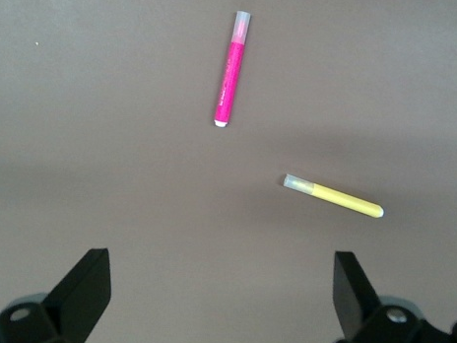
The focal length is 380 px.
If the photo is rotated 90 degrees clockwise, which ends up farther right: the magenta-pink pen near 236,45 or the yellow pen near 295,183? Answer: the magenta-pink pen
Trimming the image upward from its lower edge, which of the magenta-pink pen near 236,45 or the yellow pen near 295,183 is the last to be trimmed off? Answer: the magenta-pink pen
